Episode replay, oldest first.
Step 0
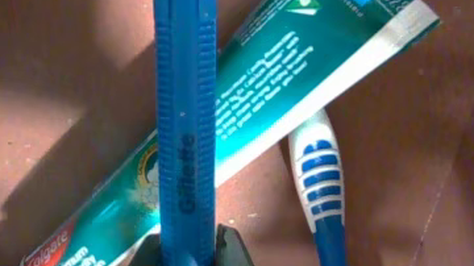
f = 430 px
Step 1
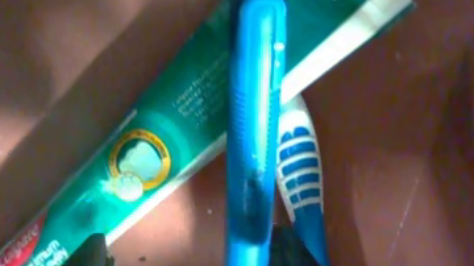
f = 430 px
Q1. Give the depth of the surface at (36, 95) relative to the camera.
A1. ~116 millimeters

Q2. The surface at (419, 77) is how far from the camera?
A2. ~125 millimeters

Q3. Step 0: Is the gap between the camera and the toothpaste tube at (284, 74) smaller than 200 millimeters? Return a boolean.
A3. true

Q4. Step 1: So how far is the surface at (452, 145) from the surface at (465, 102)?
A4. ~13 millimeters

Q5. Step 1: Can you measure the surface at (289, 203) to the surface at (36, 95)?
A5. ~78 millimeters

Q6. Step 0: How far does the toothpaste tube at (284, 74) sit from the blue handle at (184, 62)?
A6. ~43 millimeters

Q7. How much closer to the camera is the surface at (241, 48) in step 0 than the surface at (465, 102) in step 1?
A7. 27 millimeters

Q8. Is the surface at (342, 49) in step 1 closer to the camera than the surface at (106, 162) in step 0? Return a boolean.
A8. true

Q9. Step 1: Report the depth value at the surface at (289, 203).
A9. ~122 millimeters

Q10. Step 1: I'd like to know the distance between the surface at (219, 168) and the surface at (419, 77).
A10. ~61 millimeters

